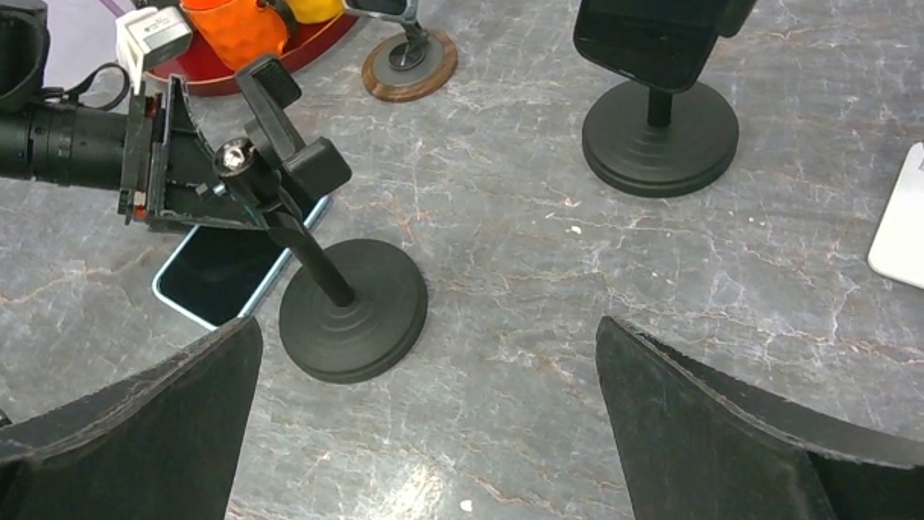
**In photo terms, if a rope tied to the phone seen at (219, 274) is pulled rightwards, does the phone move away from the centre or toward the centre?**
toward the centre

**To grab the phone, should the gripper head right or left in the camera's view?**
left

